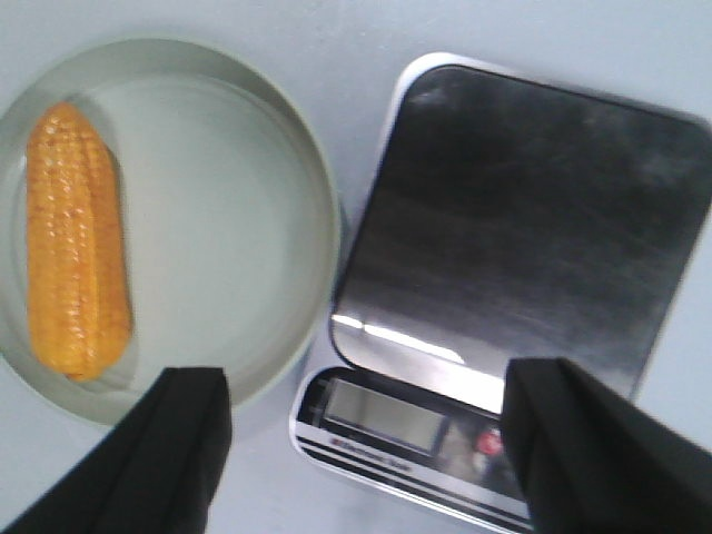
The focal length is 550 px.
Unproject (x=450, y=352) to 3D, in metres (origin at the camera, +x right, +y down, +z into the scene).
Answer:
(0.043, 0.043, 0.243)

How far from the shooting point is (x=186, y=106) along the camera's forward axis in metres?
0.282

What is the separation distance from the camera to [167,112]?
0.284 metres

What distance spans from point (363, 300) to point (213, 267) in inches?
3.51

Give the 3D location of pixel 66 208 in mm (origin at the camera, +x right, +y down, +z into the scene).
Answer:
(-134, -21, 259)

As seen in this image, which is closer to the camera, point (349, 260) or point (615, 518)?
point (615, 518)

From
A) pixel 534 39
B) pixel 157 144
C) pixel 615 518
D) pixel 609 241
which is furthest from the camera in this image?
pixel 157 144

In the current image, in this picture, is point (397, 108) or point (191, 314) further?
point (191, 314)

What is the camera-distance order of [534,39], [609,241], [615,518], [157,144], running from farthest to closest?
[157,144] → [534,39] → [609,241] → [615,518]

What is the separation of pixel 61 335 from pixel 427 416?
0.177m

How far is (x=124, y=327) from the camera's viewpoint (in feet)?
0.917

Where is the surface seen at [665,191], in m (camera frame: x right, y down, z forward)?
(0.129, -0.026, 0.228)

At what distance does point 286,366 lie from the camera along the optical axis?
260 mm

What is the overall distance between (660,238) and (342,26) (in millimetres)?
178

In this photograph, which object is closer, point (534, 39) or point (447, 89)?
point (447, 89)

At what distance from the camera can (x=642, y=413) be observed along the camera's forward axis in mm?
94

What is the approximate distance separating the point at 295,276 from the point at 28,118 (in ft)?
0.523

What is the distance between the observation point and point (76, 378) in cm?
27.3

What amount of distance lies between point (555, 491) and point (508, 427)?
0.022m

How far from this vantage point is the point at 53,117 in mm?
259

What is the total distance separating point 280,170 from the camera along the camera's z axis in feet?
0.907

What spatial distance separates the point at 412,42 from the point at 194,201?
137 millimetres

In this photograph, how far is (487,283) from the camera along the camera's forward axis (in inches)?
9.41
